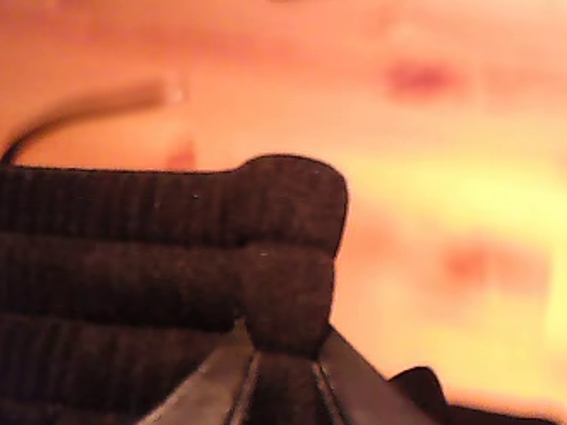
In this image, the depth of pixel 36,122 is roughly 0.452 m.
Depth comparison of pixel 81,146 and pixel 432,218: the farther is pixel 81,146.
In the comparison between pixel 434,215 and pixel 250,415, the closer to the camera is pixel 250,415.
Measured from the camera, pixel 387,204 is 0.375 m away.
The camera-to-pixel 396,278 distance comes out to 0.344 m.
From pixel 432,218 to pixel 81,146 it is 0.198 m.
